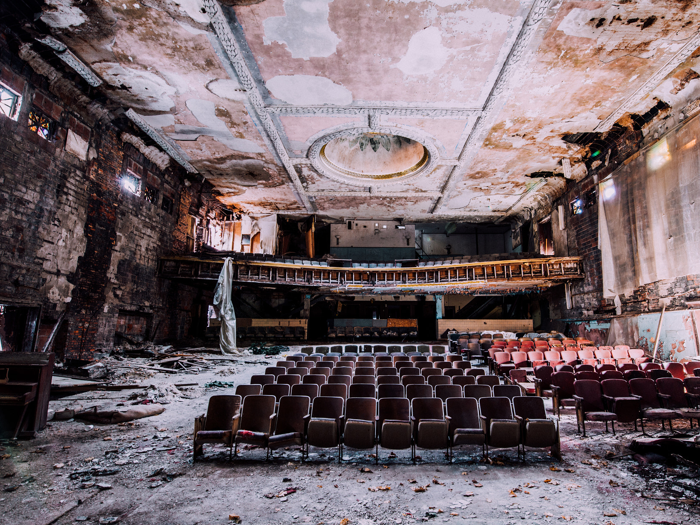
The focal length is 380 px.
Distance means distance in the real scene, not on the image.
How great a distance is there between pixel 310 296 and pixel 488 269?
9.38 m

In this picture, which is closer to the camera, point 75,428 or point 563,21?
point 75,428

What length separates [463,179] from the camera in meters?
16.4

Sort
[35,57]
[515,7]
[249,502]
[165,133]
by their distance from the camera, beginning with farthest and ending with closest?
[165,133], [35,57], [515,7], [249,502]

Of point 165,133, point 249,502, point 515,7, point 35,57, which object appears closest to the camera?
point 249,502

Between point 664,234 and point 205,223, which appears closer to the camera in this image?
point 664,234

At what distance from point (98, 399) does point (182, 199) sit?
1130cm

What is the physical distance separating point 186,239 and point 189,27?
32.9ft

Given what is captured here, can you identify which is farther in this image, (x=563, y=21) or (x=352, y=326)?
(x=352, y=326)

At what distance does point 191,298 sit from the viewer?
17.9 m

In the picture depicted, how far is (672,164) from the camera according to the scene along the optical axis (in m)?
10.0

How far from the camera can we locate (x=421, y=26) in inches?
343

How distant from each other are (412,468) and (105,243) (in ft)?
38.9

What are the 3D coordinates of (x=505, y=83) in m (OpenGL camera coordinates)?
(4.38, 5.00, -10.16)

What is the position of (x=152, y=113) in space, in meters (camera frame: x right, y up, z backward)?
(-6.20, 4.75, -12.58)

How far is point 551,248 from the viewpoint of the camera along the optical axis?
58.3 ft

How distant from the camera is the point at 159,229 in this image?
50.3 feet

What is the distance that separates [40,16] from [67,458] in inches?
373

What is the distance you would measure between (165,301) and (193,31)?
10354 millimetres

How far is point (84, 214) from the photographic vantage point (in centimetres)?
1127

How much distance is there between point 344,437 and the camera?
4.36 m

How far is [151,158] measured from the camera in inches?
581

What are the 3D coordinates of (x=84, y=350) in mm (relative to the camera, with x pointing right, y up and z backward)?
(-7499, -2501, -11436)
